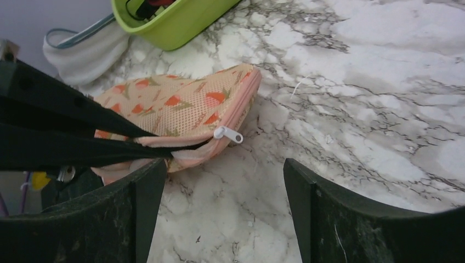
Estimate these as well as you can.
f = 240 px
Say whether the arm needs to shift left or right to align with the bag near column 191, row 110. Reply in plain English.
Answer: My answer: left.
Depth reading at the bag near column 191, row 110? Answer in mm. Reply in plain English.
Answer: The camera is 240mm from the bag near column 191, row 110.
